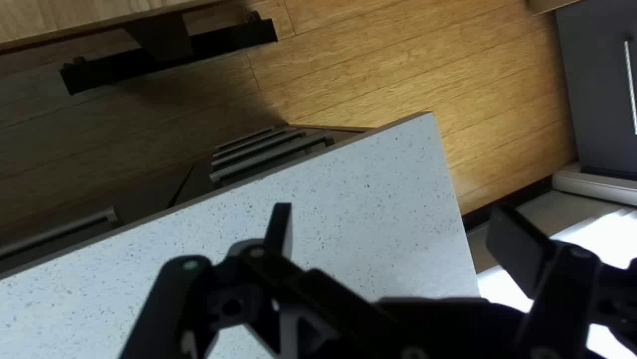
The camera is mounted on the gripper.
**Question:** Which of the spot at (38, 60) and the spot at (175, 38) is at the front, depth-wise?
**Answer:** The spot at (175, 38)

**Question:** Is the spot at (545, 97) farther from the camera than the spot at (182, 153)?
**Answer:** Yes

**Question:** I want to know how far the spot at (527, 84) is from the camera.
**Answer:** Approximately 160.2 centimeters

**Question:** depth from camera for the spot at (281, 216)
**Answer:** Approximately 14.4 centimeters

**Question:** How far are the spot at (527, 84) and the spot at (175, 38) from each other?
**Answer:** Approximately 144.3 centimeters

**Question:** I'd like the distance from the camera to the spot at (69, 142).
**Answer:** Approximately 116.0 centimeters

